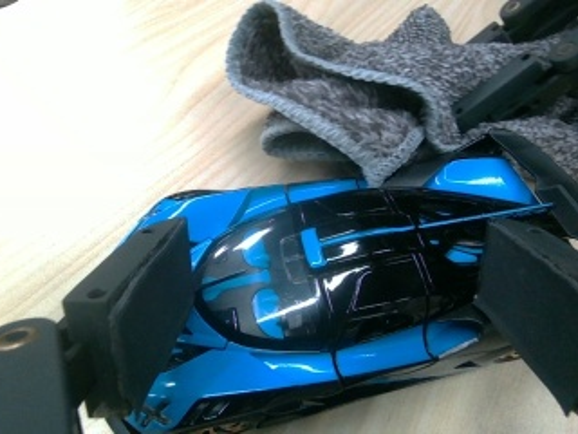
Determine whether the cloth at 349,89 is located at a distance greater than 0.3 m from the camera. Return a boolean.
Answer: false
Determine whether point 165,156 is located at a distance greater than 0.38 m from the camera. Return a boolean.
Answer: false
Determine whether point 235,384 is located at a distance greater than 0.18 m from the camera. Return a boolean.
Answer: false
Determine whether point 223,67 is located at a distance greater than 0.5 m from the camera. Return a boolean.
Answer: false
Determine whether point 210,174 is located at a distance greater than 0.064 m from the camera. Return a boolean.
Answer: true
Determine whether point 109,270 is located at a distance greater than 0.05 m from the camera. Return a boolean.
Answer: true
